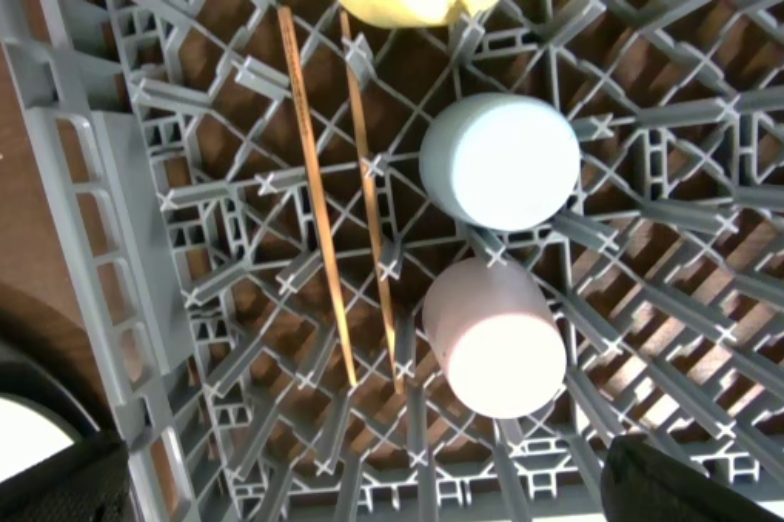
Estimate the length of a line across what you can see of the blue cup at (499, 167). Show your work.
Actual size ≈ 6.0 cm
Opposite edges: (499, 94), (499, 233)
Size in the image = 233 - 94 = 139 px
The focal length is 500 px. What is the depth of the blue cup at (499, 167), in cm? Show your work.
Depth = focal length · actual size / size in the image = 500 · 6.0 / 139 = 21.6 cm
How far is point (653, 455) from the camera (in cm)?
8.2
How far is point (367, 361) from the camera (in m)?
0.343
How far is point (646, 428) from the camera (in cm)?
34.3
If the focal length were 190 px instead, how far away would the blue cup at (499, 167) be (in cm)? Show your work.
Depth = focal length · actual size / size in the image = 190 · 6.0 / 139 = 8.2 cm
